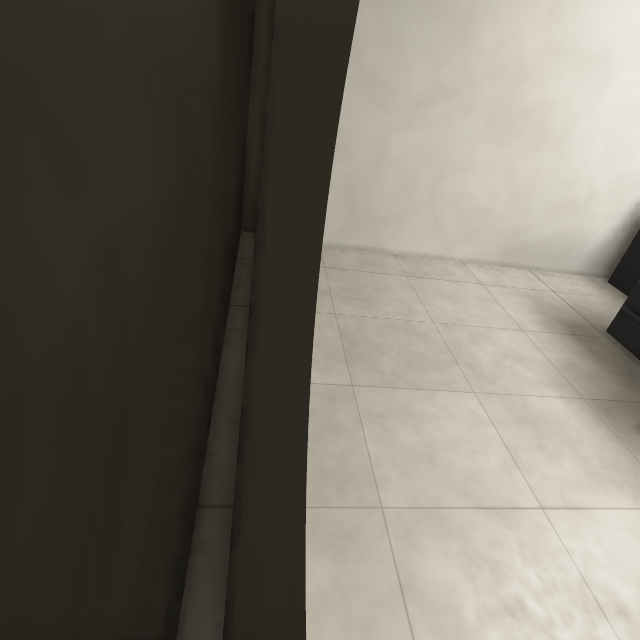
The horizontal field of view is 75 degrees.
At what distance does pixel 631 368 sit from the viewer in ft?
7.265

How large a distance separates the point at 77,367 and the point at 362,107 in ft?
8.537

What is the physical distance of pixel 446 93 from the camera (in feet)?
8.107

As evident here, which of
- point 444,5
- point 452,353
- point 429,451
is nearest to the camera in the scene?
point 429,451

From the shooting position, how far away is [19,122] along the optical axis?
0.167 metres

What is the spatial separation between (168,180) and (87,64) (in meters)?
0.229

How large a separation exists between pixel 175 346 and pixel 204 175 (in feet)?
1.097

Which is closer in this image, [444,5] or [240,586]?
[240,586]

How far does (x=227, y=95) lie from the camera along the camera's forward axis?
1.052 m

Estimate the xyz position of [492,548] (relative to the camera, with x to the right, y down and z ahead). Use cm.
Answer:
(50.7, 67.2, 121.8)

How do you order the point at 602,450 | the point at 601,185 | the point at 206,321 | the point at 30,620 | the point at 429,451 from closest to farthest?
the point at 30,620 → the point at 206,321 → the point at 429,451 → the point at 602,450 → the point at 601,185

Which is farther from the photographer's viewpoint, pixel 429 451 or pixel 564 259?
pixel 564 259

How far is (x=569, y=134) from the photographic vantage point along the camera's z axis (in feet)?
8.777

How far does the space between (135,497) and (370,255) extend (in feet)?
8.683

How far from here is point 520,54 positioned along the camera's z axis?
7.863 ft

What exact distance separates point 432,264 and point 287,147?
10.041ft

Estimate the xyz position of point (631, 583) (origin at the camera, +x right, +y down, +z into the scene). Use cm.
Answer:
(90.1, 76.2, 119.8)

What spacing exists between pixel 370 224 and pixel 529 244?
1235mm

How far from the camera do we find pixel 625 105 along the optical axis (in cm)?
261.0

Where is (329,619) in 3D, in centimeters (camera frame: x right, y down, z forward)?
(2.3, 72.0, 99.6)

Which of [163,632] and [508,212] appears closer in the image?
[163,632]

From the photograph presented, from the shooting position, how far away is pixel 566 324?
2.526 meters

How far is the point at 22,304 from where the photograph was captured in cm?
18.0
